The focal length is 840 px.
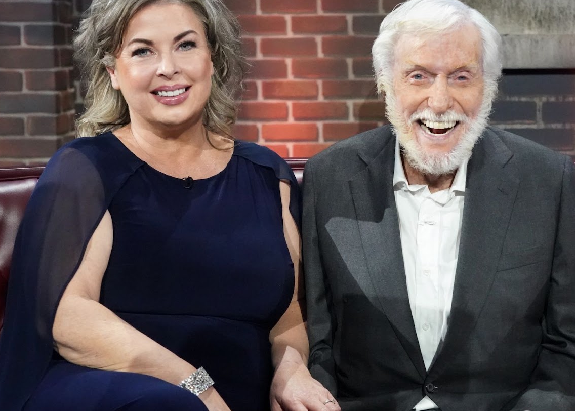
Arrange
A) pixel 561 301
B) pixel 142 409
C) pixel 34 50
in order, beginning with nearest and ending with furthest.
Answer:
1. pixel 142 409
2. pixel 561 301
3. pixel 34 50

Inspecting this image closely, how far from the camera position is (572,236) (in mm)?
1749

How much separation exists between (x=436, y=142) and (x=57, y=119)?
210 centimetres

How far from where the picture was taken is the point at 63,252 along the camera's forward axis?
1.68 meters

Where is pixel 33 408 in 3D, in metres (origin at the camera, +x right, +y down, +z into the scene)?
(-0.48, 0.38, 1.60)

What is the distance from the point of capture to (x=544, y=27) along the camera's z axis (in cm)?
313

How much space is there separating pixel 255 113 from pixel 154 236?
2041mm

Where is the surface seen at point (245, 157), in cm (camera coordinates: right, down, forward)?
(-10, -11, 197)

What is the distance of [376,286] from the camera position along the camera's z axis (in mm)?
1773

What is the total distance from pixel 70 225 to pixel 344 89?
2217mm

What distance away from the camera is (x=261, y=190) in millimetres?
1927

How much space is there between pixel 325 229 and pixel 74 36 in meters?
2.10

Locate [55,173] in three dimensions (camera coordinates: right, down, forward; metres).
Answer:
(-0.48, -0.07, 1.75)

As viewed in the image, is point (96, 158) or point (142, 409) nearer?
point (142, 409)

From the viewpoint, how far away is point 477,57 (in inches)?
71.6

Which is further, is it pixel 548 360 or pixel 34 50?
pixel 34 50

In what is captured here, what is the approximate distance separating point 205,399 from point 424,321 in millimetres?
486

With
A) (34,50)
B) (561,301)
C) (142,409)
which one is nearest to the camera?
(142,409)

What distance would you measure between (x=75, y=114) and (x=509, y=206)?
2.44 metres

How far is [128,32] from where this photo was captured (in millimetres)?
1853

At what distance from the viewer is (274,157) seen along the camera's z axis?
2.00m

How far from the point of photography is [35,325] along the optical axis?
1.67 metres

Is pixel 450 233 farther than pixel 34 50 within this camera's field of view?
No
